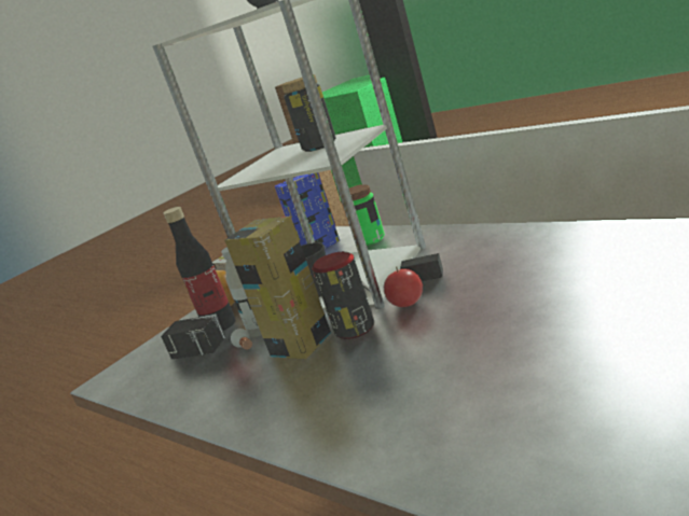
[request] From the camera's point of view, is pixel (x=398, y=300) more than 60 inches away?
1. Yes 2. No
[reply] 2
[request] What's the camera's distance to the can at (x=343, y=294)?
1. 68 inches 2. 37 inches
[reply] 2
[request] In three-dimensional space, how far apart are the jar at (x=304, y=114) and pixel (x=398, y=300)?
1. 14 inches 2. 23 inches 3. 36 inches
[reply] 1
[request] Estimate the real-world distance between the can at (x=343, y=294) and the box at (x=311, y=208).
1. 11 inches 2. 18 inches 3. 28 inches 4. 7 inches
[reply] 2
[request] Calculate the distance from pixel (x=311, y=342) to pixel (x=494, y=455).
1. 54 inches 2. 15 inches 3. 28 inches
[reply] 2
